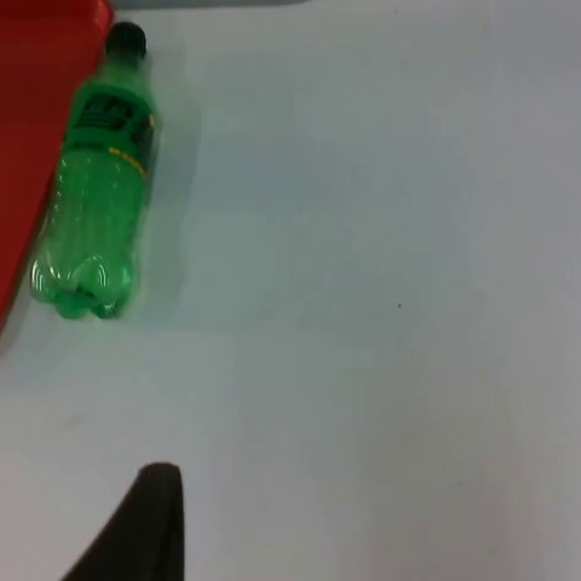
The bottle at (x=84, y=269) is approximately 2.3 in in width.
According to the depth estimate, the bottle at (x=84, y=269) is 17.6 in from the camera.
